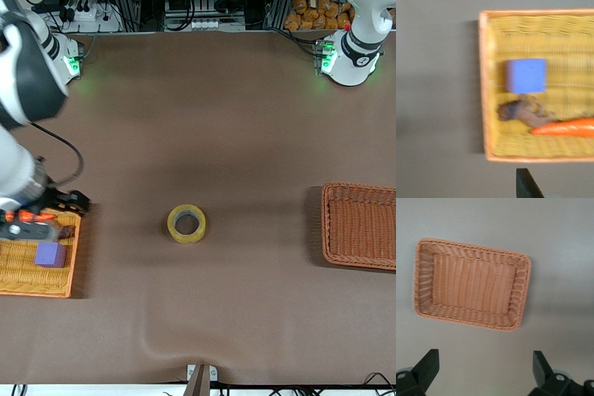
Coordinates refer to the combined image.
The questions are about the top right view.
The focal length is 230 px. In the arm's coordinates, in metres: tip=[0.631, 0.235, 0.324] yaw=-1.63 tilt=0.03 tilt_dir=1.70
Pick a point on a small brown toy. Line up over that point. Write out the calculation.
Small brown toy: at (523, 113)
Going straight down, the gripper lands at: (463, 99)
Gap right in the image ≈ 0.121 m
Gap up in the image ≈ -0.025 m
Image right, in the arm's axes = (cos(yaw), sin(yaw)) = (cos(-1.63), sin(-1.63)) = (-0.059, -0.998)
Image up, in the arm's axes = (-sin(yaw), cos(yaw)) = (0.998, -0.059)
Move = gap right × image right + gap up × image up = 0.121 × (-0.059, -0.998) + (-0.025) × (0.998, -0.059) = (-0.032, -0.119) m
Target = tip + move = (0.631, 0.235) + (-0.032, -0.119) = (0.599, 0.116) m
Distance to move = √((-0.032)² + (-0.119)²) = 0.123 m
Lined up to begin with (within 0.02 m)? 0.123 ≥ 0.02, so no
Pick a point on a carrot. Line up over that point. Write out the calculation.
Carrot: at (568, 128)
Going straight down, the gripper lands at: (463, 99)
Gap right in the image ≈ 0.217 m
Gap up in the image ≈ -0.060 m
Image right, in the arm's axes = (cos(yaw), sin(yaw)) = (cos(-1.63), sin(-1.63)) = (-0.059, -0.998)
Image up, in the arm's axes = (-sin(yaw), cos(yaw)) = (0.998, -0.059)
Move = gap right × image right + gap up × image up = 0.217 × (-0.059, -0.998) + (-0.060) × (0.998, -0.059) = (-0.073, -0.213) m
Target = tip + move = (0.631, 0.235) + (-0.073, -0.213) = (0.558, 0.022) m
Distance to move = √((-0.073)² + (-0.213)²) = 0.225 m
Lined up to begin with (within 0.02 m)? 0.225 ≥ 0.02, so no
